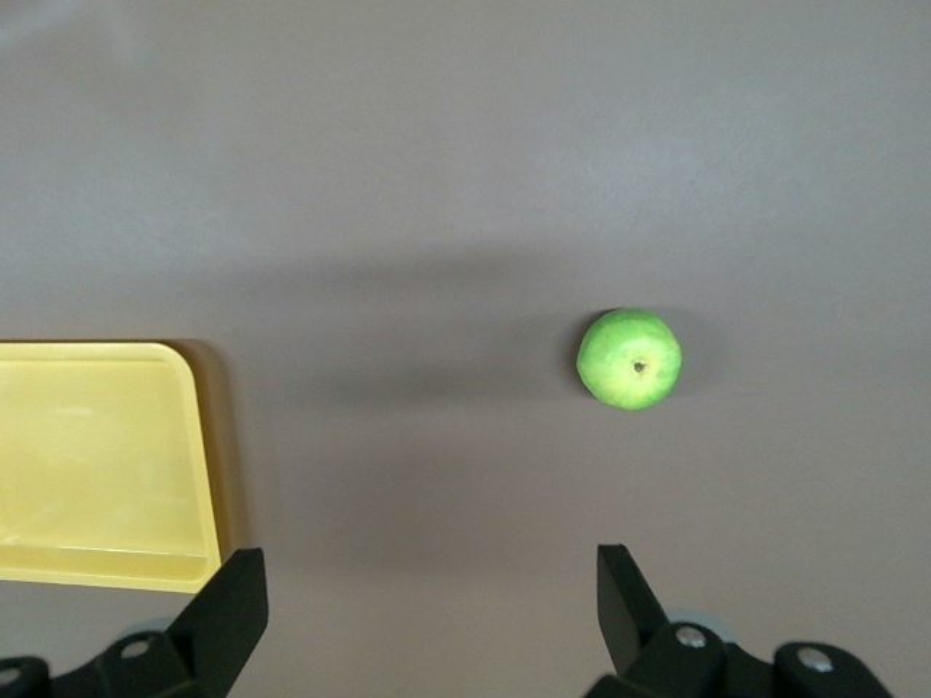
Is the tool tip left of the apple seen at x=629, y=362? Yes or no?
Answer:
yes
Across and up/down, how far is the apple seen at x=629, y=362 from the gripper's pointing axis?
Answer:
Move 5 in right and 1 in up.
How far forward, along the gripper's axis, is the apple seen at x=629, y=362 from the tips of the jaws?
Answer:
Estimated 10 in.
